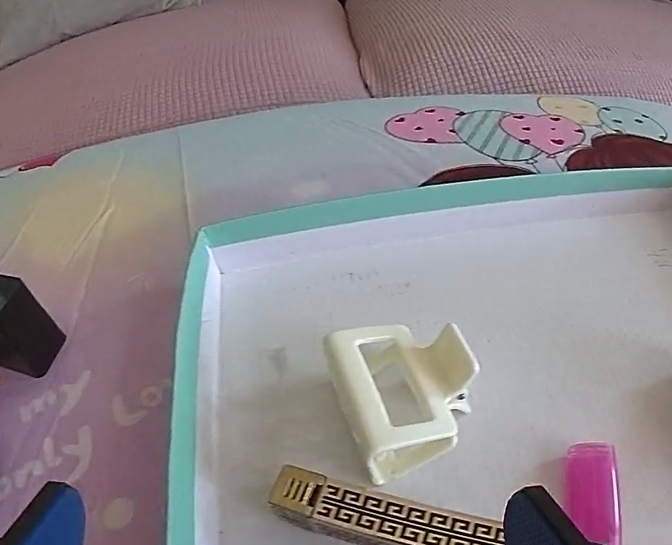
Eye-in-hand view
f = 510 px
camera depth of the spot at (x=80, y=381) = 22.1cm
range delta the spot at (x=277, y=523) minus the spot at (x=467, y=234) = -9.1cm
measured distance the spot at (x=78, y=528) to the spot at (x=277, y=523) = 8.7cm
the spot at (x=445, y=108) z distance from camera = 36.8cm
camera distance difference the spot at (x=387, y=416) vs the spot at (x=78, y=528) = 7.3cm
